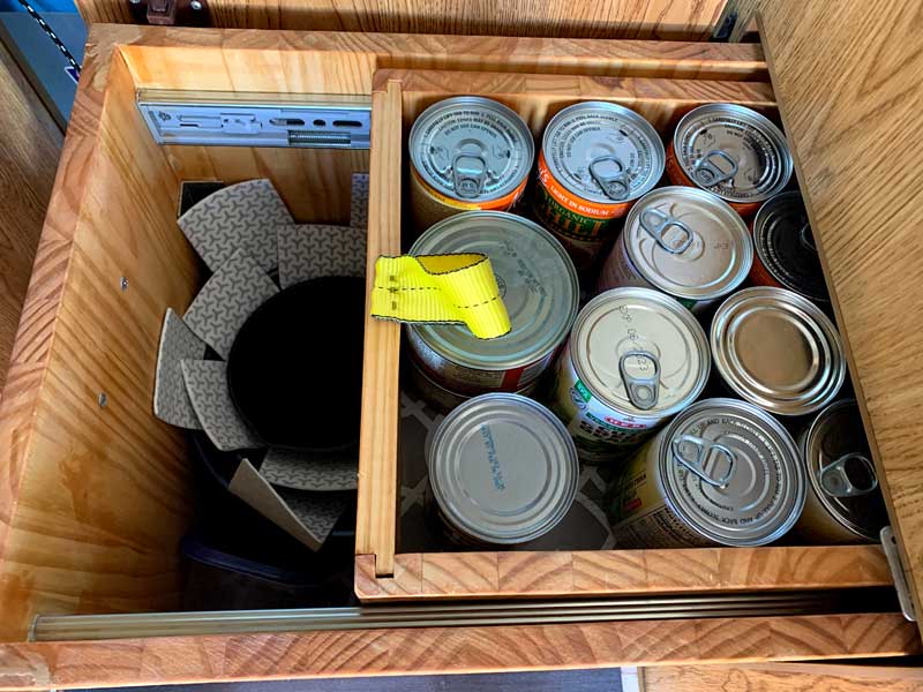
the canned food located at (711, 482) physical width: 3 in
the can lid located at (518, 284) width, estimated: 4 in
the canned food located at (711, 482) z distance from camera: 18 in
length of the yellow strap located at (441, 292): 3 in
